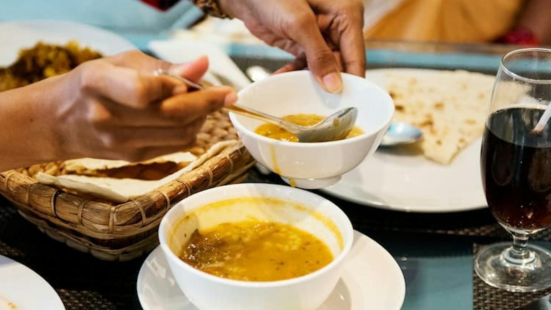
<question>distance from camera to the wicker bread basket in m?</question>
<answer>0.809m.</answer>
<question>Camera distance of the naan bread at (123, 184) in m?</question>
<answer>0.883m.</answer>
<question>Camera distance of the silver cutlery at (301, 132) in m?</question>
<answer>0.839m.</answer>
